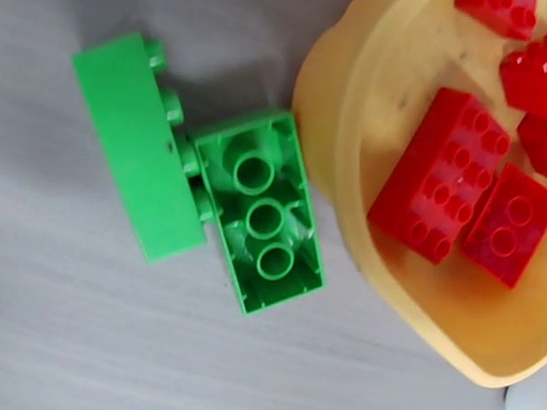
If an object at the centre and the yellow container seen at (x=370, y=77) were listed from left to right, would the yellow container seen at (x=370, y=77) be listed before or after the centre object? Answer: after
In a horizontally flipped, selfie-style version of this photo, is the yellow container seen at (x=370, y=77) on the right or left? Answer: left
